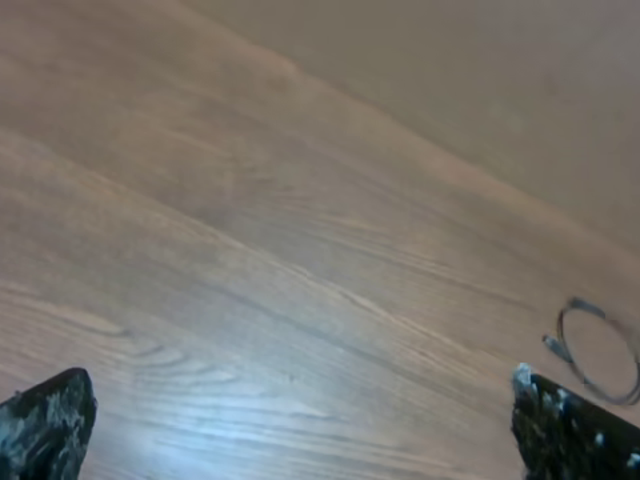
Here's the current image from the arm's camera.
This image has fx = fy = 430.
Operator: Compare the point at (111, 90) with the point at (10, 231): which one is closer to the camera? Tell me briefly.
Robot: The point at (10, 231), I think.
Operator: please estimate depth for the point at (371, 68)
Tell me briefly.
Robot: Close to 74.4 centimeters.
Operator: Report the depth value at the point at (438, 422). Tell me briefly.
Robot: About 56.2 centimeters.
Operator: camera to the point at (310, 147) distance pls
Tell me briefly.
Robot: About 68.7 centimeters.
